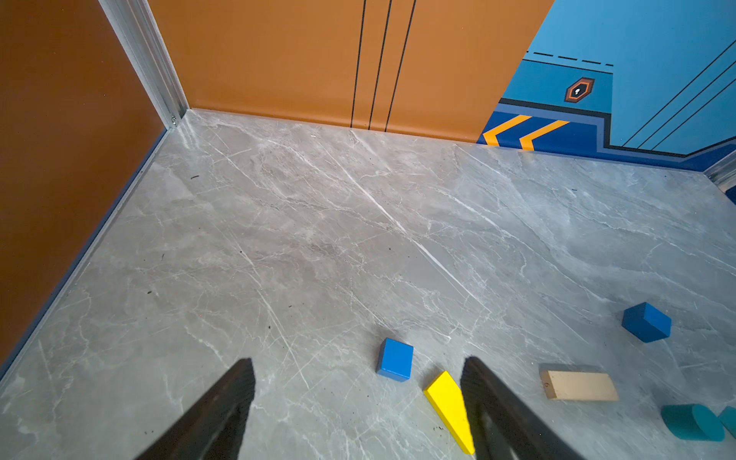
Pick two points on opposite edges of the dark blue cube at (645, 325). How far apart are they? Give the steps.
Actual size ~ 4.1 cm
Opposite edges: (638, 337), (656, 309)
Size in the image = sqrt((656 - 638)**2 + (337 - 309)**2) = 33 px
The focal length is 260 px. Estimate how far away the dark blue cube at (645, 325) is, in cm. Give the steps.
Depth = focal length * actual size / size in the image = 260 * 4.1 / 33 = 32.3 cm
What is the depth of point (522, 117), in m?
0.519
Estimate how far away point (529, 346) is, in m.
0.315
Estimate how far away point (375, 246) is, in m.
0.367
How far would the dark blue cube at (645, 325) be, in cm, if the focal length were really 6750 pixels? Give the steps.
Depth = focal length * actual size / size in the image = 6750 * 4.1 / 33 = 838.6 cm
